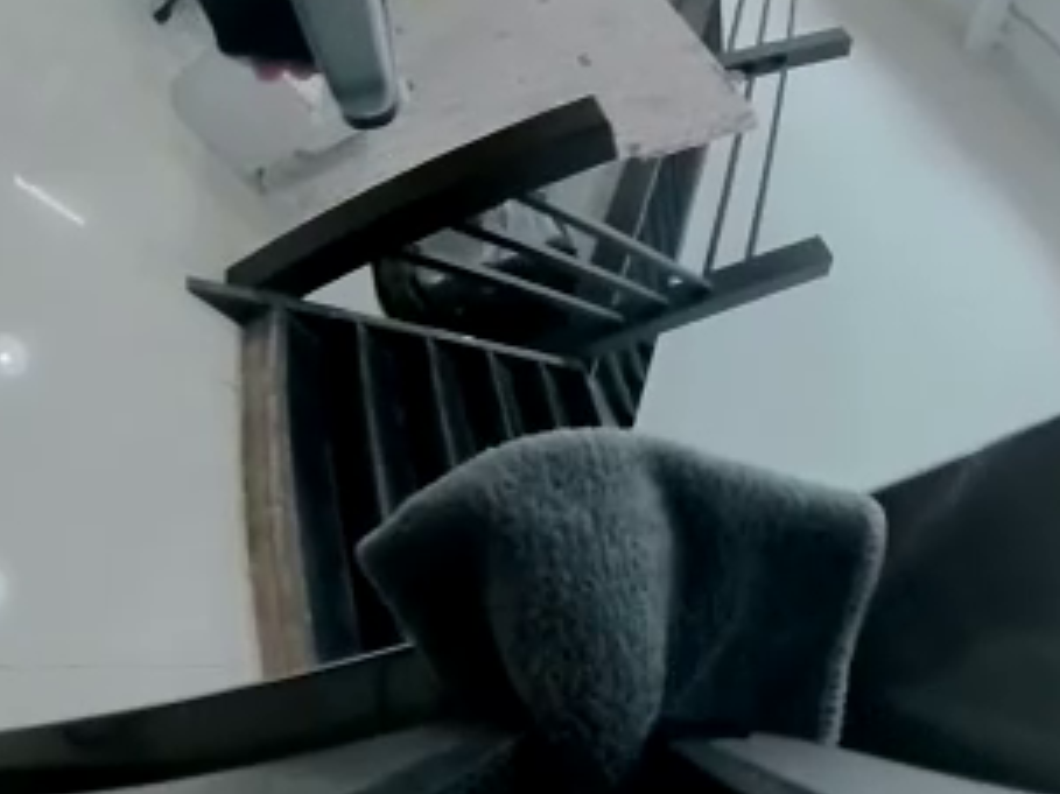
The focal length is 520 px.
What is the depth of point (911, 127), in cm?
360.2
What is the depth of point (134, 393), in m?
1.054
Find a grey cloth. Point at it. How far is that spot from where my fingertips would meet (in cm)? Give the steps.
Where the fingertips would meet: at (559, 694), depth: about 10.7 cm
Grey cloth: at (596, 585), depth: about 10.4 cm
Ahead = object depth - fingertip depth = 10.4 - 10.7 = -0.3 cm
Right of the fingertips: about 0.8 cm
Down from the fingertips: about -2.5 cm
Distance = sqrt(ahead^2 + right^2 + down^2) = sqrt((-0.3)^2 + 0.8^2 + (-2.5)^2) = 2.6 cm
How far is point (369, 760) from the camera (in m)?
0.073
